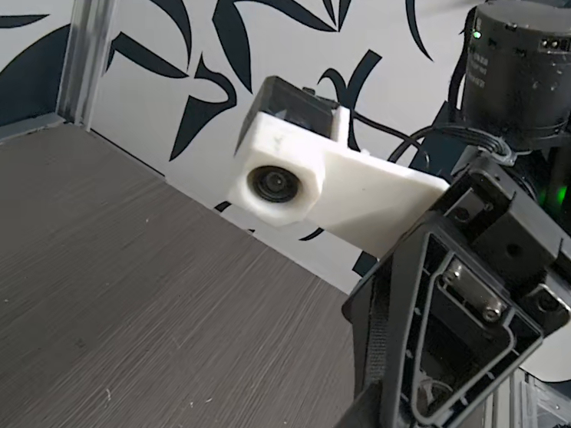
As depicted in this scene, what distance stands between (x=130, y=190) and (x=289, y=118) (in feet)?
1.968

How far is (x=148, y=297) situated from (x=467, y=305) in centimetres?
49.2

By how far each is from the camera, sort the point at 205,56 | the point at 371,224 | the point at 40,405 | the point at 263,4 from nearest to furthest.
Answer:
the point at 371,224
the point at 40,405
the point at 263,4
the point at 205,56

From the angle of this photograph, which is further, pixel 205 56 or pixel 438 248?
pixel 205 56

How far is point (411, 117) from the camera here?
0.709m

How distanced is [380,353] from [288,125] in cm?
8.8

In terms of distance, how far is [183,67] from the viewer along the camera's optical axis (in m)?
0.821

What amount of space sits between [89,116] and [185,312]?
1.322 feet

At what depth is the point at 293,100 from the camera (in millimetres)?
215

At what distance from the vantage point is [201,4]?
778 mm

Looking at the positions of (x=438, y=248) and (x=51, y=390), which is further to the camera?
(x=51, y=390)

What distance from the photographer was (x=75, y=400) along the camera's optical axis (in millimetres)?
496

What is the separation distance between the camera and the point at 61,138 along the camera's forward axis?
0.806 metres

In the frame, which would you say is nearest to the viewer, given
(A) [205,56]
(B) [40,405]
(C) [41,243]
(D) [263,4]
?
(B) [40,405]

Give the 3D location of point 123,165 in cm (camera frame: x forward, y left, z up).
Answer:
(81.0, 21.2, 5.9)

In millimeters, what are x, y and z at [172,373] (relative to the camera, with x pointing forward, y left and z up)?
(551, 108, -153)

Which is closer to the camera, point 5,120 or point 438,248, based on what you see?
point 438,248

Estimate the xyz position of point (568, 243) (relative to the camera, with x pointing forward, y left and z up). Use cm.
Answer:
(18.6, -11.3, -1.0)

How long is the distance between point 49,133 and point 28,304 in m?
0.306

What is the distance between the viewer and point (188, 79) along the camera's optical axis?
0.825 metres

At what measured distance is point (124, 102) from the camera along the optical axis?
880 millimetres

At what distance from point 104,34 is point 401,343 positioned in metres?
0.784

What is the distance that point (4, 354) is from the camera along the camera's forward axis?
0.511 meters
